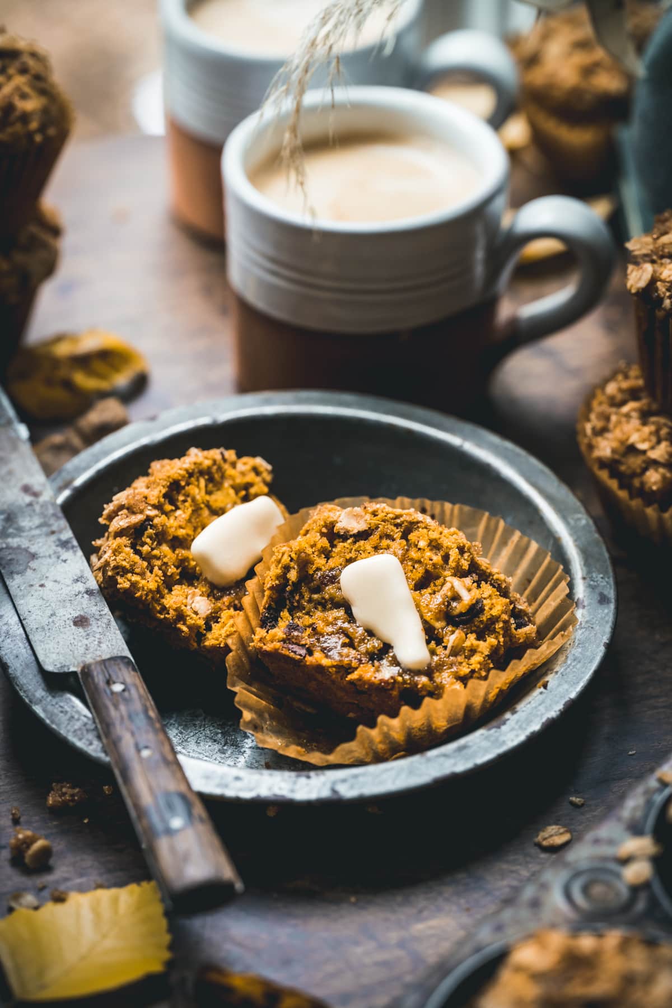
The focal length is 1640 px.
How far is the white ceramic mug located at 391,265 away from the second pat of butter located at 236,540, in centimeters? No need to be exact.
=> 10 cm
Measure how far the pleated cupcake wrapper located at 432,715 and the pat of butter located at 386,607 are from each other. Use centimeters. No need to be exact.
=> 3 cm
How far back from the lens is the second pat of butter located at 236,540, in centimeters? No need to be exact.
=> 42 cm
